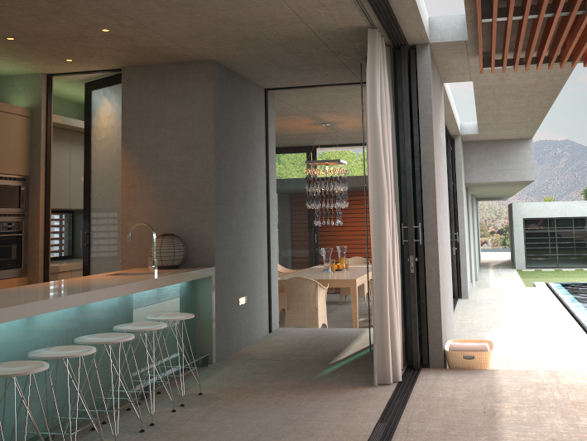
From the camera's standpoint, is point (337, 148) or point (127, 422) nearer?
point (127, 422)

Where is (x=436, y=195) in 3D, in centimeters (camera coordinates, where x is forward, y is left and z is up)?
(678, -133, 23)

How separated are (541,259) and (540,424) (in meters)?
27.3

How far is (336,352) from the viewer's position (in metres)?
7.53

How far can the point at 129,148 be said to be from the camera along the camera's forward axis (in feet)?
24.5

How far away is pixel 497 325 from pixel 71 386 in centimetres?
753

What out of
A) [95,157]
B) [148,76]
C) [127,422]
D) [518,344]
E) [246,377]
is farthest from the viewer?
[518,344]

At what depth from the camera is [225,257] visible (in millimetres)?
7538

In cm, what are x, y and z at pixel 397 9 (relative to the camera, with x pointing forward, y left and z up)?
(556, -82, 164)

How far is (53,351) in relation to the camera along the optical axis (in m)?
4.45

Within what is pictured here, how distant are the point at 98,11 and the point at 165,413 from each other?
9.83 ft

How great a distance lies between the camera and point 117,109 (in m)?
7.84

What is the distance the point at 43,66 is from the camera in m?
7.44

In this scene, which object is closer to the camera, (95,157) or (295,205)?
(95,157)

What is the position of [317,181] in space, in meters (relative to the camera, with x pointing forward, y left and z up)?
(12.55, -0.41, 0.66)

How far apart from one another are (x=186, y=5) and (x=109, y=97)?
287cm

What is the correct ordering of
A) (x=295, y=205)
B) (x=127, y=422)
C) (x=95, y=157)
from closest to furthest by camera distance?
1. (x=127, y=422)
2. (x=95, y=157)
3. (x=295, y=205)

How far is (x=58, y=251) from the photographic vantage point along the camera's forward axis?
31.8 ft

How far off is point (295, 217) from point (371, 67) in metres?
10.4

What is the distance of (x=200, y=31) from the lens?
6.12 m

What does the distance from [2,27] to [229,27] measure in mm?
1842

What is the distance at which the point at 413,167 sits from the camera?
7042 millimetres

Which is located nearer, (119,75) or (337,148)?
(119,75)
